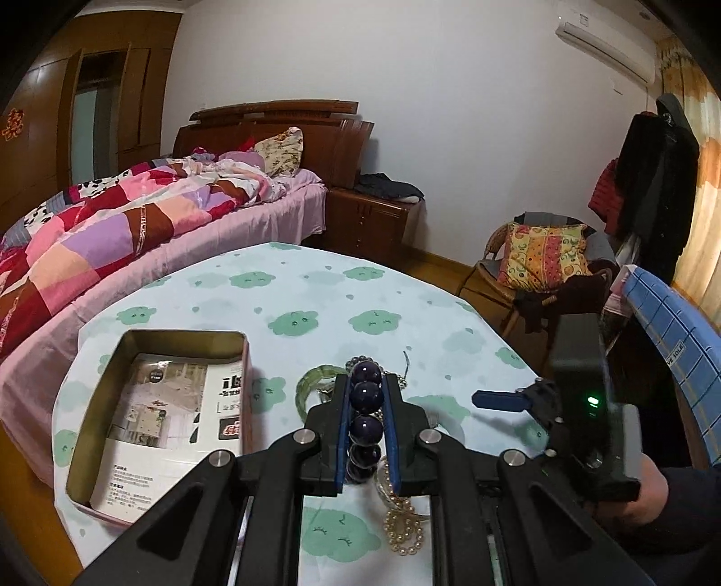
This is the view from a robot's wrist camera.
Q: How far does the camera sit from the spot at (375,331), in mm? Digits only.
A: 357
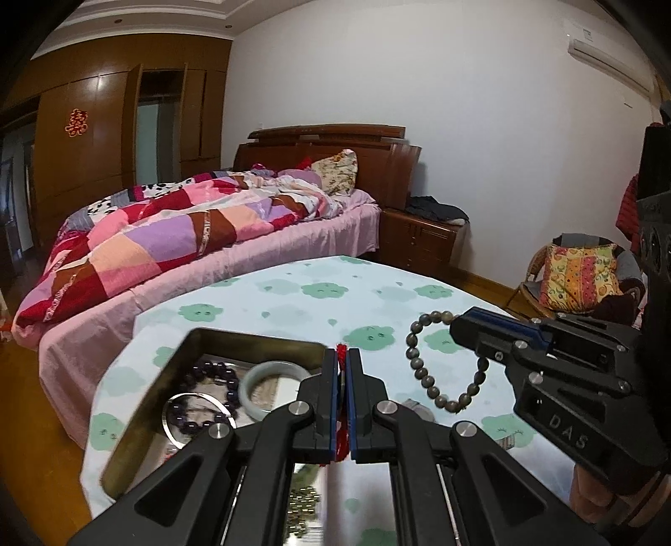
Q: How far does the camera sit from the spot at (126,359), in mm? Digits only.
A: 221
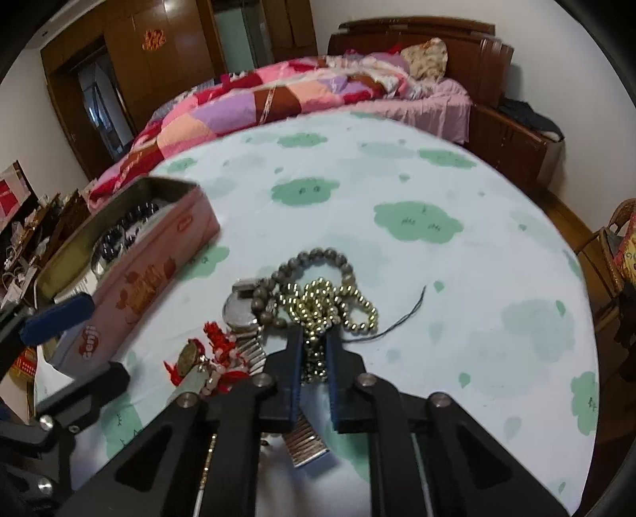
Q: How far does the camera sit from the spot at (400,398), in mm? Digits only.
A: 66
